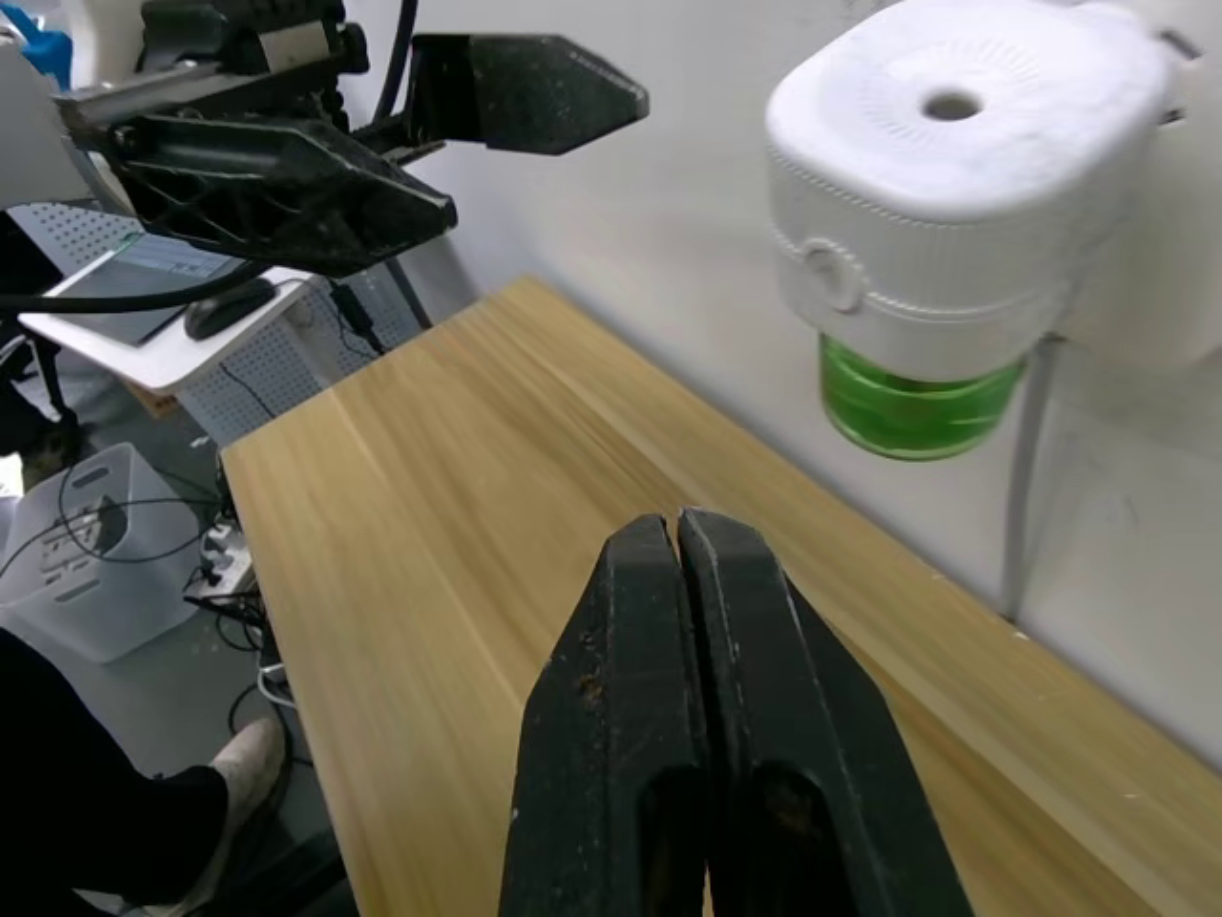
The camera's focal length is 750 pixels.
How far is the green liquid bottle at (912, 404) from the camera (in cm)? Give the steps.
Actual size: about 4.1 cm
Endpoints: (823, 392), (1001, 416)
Size in pixels = sqrt((1001 - 823)^2 + (416 - 392)^2) = 180 px
Distance = focal length * actual size / size in pixels = 750 * 4.1 / 180 = 17.1 cm
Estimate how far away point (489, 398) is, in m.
0.564
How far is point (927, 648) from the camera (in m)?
0.338
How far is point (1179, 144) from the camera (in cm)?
14.0
